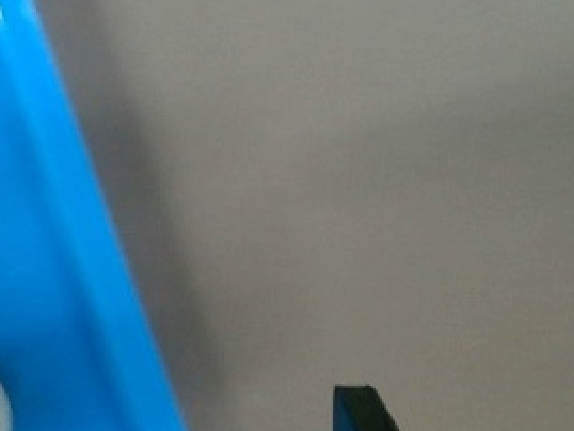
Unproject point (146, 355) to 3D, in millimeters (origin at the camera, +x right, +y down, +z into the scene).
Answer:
(-49, 48, 290)

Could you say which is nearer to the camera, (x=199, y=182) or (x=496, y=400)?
(x=199, y=182)

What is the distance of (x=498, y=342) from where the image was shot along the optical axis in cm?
33.9

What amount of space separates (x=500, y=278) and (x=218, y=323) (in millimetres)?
107

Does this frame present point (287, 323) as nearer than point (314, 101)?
No

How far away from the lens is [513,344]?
1.114ft

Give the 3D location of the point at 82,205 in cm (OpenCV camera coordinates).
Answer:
(-6.9, -0.3, 27.4)

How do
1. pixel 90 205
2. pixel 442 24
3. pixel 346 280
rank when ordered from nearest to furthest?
pixel 90 205 < pixel 442 24 < pixel 346 280

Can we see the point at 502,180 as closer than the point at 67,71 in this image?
No

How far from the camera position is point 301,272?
1.060 ft

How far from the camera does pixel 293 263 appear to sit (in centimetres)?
32.2

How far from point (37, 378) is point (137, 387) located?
5.3 centimetres

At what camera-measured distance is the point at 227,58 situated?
0.299 meters

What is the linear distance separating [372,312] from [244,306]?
4.8 cm

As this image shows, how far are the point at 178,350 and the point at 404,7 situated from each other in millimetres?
155

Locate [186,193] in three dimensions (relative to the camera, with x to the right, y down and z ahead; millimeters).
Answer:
(-38, -8, 310)

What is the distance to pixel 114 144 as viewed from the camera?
30.2 centimetres

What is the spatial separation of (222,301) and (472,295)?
0.094 m

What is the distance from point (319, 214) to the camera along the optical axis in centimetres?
31.8

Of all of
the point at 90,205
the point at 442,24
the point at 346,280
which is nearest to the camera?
the point at 90,205

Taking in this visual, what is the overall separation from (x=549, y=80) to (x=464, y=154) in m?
0.040

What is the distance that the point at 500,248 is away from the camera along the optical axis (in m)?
0.329

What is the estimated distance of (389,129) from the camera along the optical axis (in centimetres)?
31.3
